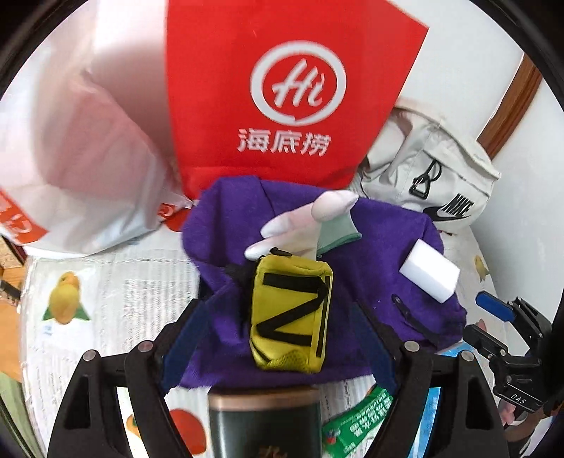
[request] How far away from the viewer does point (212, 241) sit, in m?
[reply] 0.196 m
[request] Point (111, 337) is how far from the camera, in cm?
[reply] 15.4 cm
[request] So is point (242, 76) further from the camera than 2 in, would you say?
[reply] yep
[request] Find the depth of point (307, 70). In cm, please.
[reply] 13.5 cm
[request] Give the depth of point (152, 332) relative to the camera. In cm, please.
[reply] 17.2 cm
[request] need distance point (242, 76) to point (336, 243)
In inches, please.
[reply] 8.0 in
